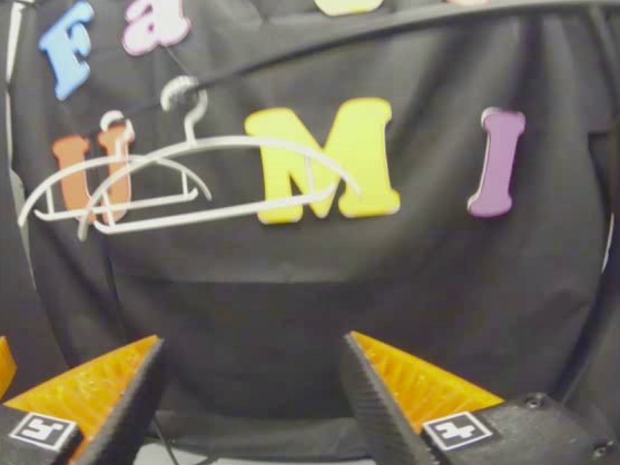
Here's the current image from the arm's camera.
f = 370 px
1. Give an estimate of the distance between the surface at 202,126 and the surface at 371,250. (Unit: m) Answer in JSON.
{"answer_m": 0.561}
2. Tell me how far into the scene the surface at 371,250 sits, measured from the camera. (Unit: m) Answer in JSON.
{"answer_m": 0.882}
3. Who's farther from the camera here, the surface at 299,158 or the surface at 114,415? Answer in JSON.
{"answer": "surface at 299,158"}
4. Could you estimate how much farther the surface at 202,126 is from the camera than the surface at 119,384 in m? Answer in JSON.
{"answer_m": 0.742}
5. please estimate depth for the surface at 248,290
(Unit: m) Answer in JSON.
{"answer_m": 0.919}
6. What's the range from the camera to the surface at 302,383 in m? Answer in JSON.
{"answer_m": 1.006}
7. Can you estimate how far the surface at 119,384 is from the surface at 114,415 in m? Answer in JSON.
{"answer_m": 0.023}
